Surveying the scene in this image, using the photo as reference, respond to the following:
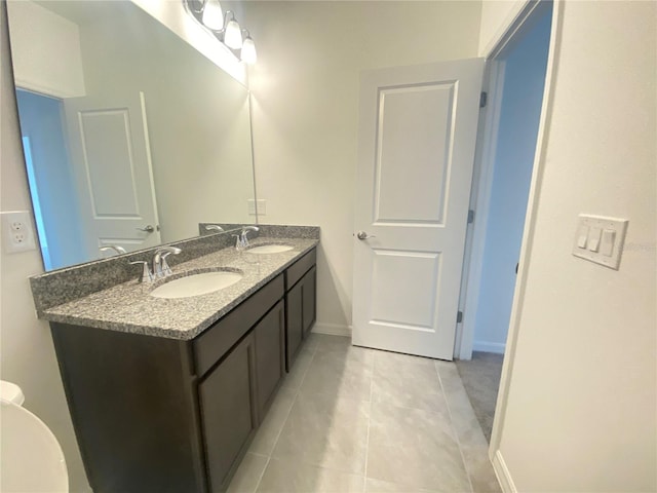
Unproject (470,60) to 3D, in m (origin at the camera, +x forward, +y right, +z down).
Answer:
(1.56, 0.83, -1.09)

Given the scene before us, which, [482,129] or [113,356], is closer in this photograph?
[113,356]

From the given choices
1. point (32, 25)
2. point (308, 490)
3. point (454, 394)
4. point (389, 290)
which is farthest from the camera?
point (389, 290)

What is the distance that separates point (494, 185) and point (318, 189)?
1.24m

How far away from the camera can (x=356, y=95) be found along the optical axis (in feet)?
6.30

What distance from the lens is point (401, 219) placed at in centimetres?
185

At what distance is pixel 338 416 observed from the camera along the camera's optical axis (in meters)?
1.45

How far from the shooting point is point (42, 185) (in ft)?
2.84

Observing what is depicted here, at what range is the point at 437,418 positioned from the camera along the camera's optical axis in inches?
56.7

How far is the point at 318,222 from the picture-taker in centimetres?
214

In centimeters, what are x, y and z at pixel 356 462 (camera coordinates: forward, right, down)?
(120, 13, 97)

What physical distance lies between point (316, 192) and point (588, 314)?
1705mm

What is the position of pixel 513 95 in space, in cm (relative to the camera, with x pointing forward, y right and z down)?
(170, 118, -97)

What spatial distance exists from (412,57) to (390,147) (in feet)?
2.06

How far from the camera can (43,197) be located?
2.85 ft

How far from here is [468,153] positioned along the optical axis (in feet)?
5.42

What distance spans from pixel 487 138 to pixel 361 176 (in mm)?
807

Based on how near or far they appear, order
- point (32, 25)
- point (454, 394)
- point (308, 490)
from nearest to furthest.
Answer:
1. point (32, 25)
2. point (308, 490)
3. point (454, 394)

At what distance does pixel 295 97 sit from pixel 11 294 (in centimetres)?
188

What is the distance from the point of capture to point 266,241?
6.85 ft

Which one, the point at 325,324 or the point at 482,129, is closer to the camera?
the point at 482,129

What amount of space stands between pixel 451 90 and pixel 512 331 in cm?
140

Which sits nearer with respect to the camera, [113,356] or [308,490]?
[113,356]
